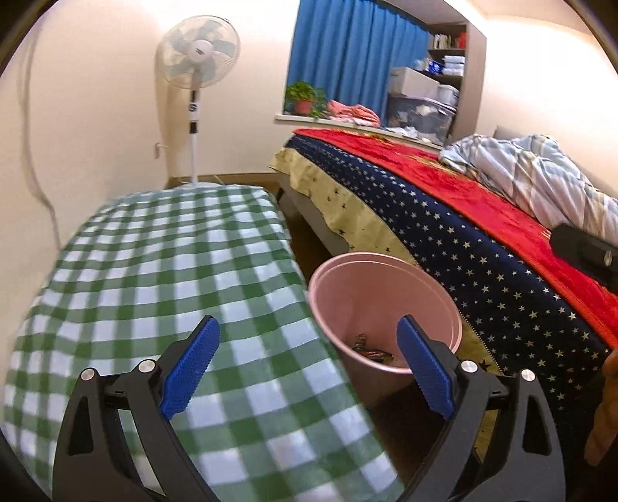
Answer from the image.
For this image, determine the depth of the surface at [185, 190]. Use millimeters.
534
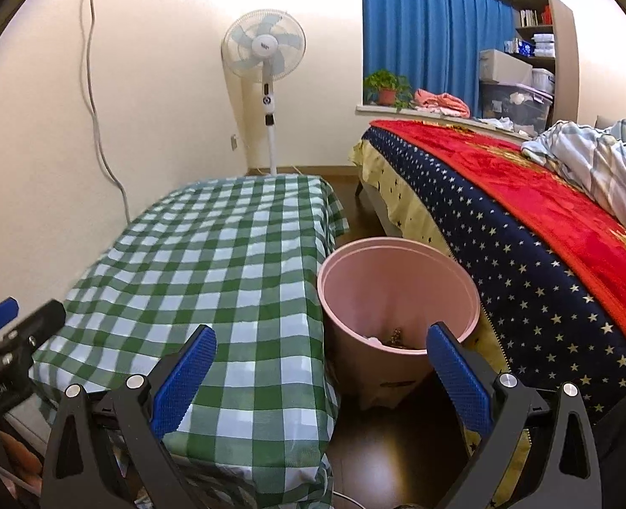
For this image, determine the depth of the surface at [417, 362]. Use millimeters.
275
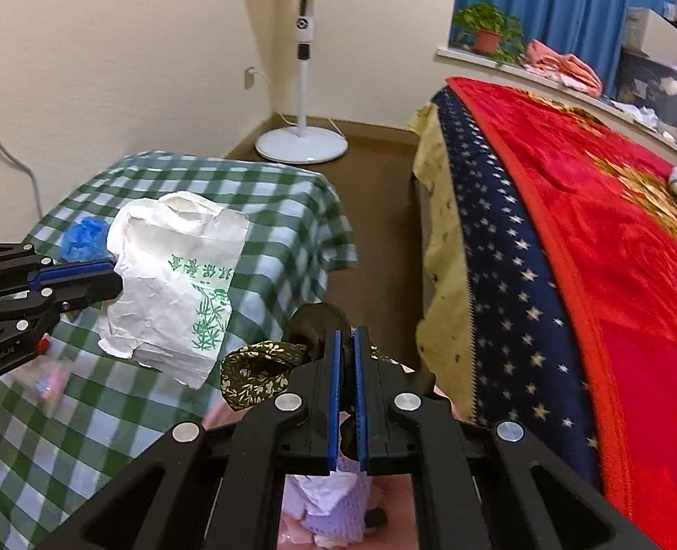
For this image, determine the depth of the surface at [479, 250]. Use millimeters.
342
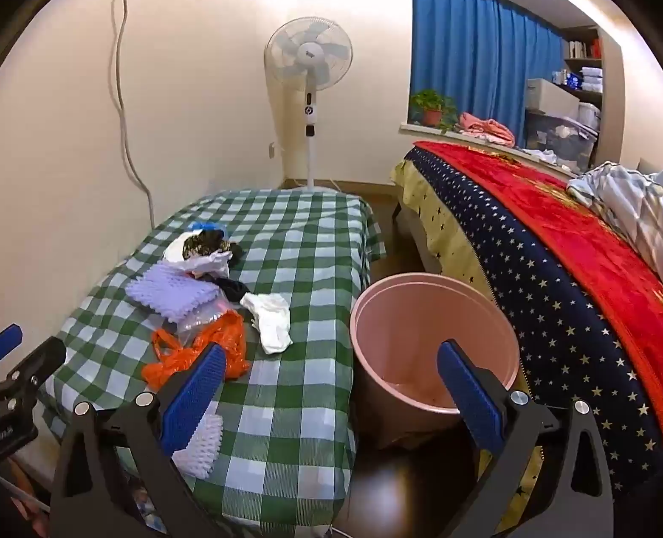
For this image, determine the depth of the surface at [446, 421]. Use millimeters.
241
